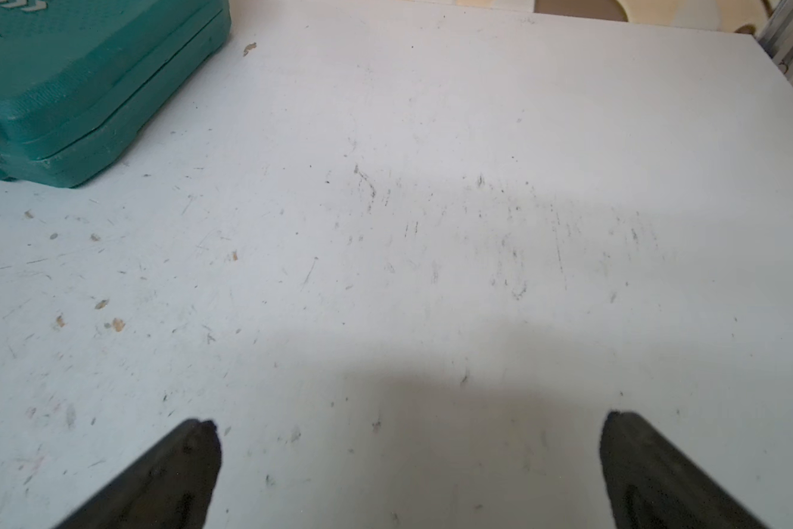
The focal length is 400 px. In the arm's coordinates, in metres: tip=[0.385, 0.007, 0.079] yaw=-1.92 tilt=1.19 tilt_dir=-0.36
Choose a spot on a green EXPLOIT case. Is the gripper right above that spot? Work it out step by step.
Green EXPLOIT case: pixel (6, 54)
Going straight down, the gripper lands at: (396, 499)
Gap right in the image ≈ -0.215 m
Gap up in the image ≈ 0.174 m
Image right, in the arm's axes = (cos(yaw), sin(yaw)) = (cos(-1.92), sin(-1.92)) = (-0.342, -0.940)
Image up, in the arm's axes = (-sin(yaw), cos(yaw)) = (0.940, -0.342)
Move = gap right * image right + gap up * image up = -0.215 * (-0.342, -0.940) + 0.174 * (0.940, -0.342) = (0.237, 0.143) m
Goal = tip + move = (0.385, 0.007) + (0.237, 0.143) = (0.622, 0.150) m
Length of the move = sqrt(0.237^2 + 0.143^2) = 0.277 m
Lined up (within 0.02 m)? 0.277 >= 0.02, so no
